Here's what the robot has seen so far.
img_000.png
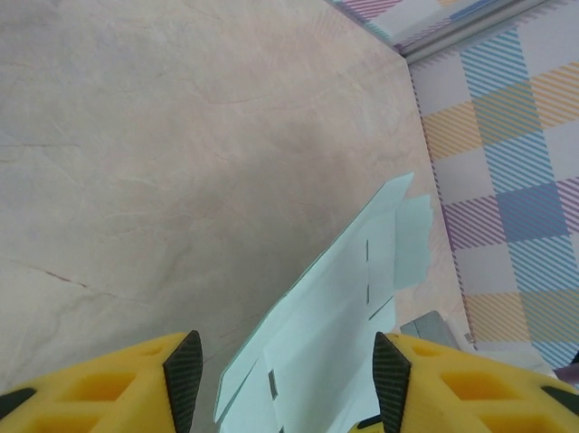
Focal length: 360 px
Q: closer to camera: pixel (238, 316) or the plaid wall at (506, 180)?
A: pixel (238, 316)
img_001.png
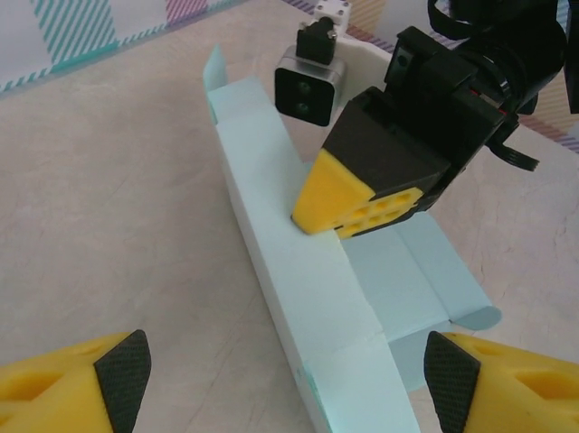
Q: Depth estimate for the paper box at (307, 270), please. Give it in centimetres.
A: about 16.8 cm
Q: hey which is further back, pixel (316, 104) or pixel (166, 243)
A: pixel (166, 243)
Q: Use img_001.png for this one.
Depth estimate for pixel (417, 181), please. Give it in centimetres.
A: about 16.6 cm
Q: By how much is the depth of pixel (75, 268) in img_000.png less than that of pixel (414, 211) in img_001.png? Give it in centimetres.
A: 4.5 cm
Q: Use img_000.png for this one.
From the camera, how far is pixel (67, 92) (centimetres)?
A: about 16.7 cm
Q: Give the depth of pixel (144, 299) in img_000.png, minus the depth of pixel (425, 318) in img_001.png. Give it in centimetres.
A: -11.0 cm
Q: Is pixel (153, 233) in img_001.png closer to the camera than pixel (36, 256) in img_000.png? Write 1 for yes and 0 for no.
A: 0
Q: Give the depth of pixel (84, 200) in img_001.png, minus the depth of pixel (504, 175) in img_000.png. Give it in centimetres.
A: -32.4 cm
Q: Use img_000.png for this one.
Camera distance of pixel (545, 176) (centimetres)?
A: about 57.6 cm
